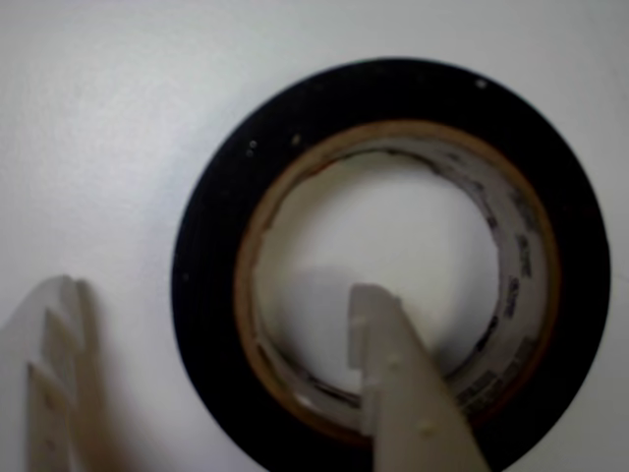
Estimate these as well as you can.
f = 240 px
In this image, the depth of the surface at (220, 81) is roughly 0.107 m.
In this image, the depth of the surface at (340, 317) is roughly 0.114 m.
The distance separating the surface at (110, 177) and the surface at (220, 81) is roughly 0.065 m.
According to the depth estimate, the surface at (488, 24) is 0.110 m from the camera.
